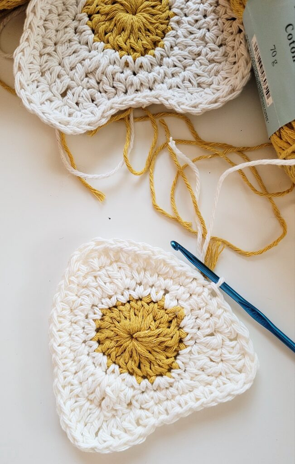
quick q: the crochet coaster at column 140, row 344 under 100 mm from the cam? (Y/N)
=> N
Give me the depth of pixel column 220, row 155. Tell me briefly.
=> Around 352 mm.
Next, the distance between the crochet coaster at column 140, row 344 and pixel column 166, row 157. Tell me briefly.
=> 108 mm or so.
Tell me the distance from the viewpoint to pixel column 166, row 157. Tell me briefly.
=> The depth is 354 mm.
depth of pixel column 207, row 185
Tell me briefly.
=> I'd say 353 mm.
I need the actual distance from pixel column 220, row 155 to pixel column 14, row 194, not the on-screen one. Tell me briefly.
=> Just about 121 mm.
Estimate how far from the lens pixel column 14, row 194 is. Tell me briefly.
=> Approximately 347 mm.
